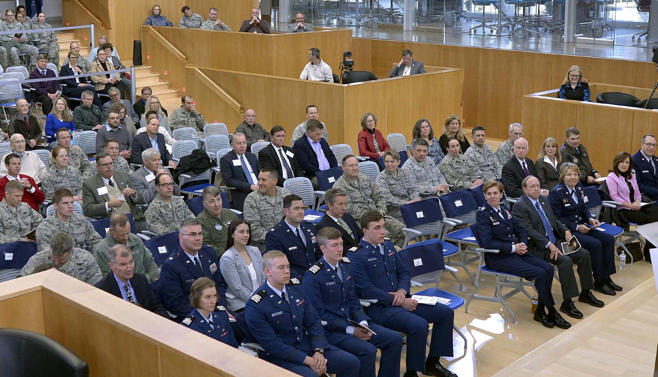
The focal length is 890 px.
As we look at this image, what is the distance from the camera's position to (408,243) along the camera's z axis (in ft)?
25.3

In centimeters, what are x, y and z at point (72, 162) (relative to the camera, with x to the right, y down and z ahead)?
(-244, -24, 856)

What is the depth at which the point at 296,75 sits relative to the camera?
538 inches

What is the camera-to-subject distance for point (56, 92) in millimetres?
11904

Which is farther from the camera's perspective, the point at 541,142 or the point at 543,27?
the point at 543,27

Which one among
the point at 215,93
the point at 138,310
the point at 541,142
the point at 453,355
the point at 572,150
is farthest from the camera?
the point at 215,93

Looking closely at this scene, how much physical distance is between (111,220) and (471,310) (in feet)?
9.71

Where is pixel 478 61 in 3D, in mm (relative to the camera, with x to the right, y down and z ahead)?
(2453, -2073, 14663)

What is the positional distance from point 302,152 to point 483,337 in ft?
11.5

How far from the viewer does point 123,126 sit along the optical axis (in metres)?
9.96

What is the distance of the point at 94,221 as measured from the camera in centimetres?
725

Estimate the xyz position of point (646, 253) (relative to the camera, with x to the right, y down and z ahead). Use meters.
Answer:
(3.04, 0.62, 8.46)

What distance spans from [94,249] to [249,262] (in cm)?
118

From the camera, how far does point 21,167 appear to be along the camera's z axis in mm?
8546

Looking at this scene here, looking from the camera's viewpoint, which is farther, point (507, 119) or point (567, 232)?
point (507, 119)

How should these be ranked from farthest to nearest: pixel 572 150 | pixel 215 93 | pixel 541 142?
pixel 215 93, pixel 541 142, pixel 572 150

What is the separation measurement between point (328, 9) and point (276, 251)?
1316cm

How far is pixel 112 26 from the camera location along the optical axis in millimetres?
16290

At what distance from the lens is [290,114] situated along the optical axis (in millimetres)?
12191

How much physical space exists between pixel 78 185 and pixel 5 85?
3.71m

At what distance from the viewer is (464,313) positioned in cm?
712

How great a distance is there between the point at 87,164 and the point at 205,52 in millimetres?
6109

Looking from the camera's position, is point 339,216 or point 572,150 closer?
point 339,216
